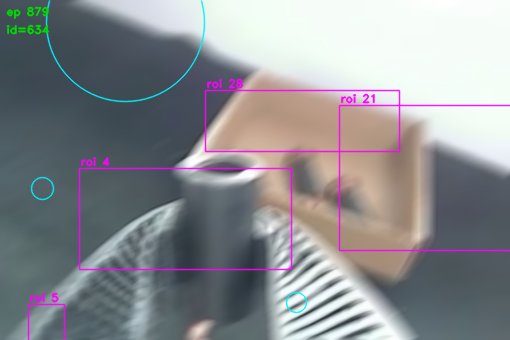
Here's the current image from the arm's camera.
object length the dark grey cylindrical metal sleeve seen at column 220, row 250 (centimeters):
4.3
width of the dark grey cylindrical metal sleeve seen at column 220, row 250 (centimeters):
1.9
